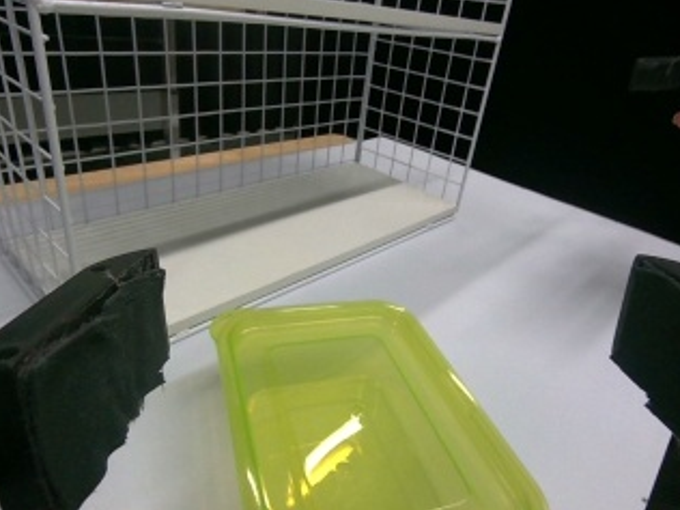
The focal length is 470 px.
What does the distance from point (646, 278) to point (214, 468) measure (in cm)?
20.9

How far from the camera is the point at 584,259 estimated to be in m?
0.48

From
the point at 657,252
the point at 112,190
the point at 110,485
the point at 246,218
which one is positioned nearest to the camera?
the point at 110,485

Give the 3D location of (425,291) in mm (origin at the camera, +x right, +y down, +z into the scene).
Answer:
(70, 30, 386)

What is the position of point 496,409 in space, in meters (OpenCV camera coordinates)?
(0.095, 0.094, 0.281)

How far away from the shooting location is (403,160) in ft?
2.20

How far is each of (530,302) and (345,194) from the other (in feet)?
0.72

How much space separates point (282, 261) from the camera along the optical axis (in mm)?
370

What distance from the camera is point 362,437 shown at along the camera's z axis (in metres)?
0.25

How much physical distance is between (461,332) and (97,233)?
29.0cm

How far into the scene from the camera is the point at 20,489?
5.5 centimetres

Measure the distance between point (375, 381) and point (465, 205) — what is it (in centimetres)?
33.8

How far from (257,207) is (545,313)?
0.895 feet

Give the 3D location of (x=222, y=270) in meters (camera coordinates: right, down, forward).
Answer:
(-0.087, 0.011, 0.349)

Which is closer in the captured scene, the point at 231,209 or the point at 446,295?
the point at 446,295

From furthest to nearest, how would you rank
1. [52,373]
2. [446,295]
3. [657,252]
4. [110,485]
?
1. [657,252]
2. [446,295]
3. [110,485]
4. [52,373]

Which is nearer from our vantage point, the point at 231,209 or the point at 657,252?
the point at 231,209

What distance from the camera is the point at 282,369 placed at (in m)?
0.28

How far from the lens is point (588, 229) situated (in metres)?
0.55

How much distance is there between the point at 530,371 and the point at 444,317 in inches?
2.84

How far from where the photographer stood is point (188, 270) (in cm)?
34.2

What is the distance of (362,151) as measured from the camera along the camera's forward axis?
662mm

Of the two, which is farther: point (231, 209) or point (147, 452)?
point (231, 209)
